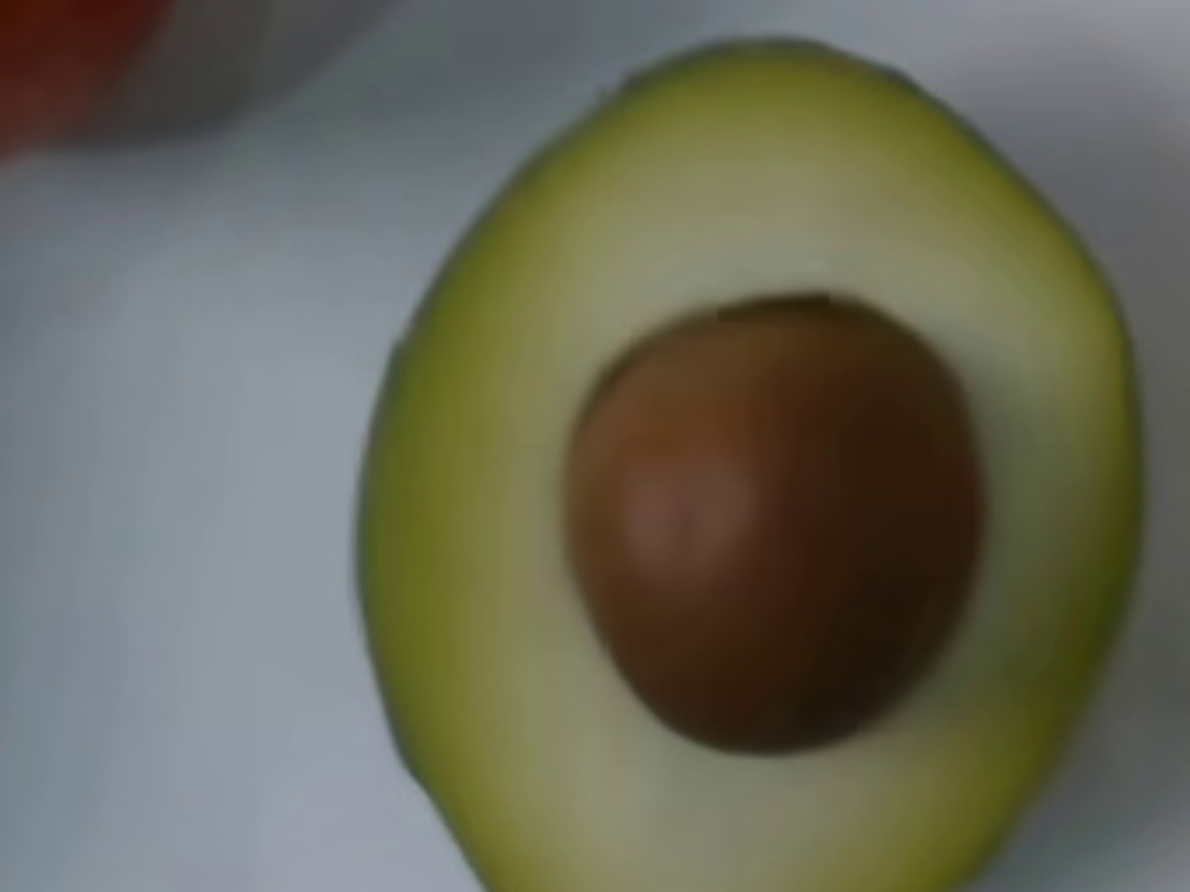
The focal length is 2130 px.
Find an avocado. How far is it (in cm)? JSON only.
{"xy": [764, 547], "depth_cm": 16.2}
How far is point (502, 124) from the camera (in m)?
0.22
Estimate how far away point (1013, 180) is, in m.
0.17
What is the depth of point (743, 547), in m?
0.16
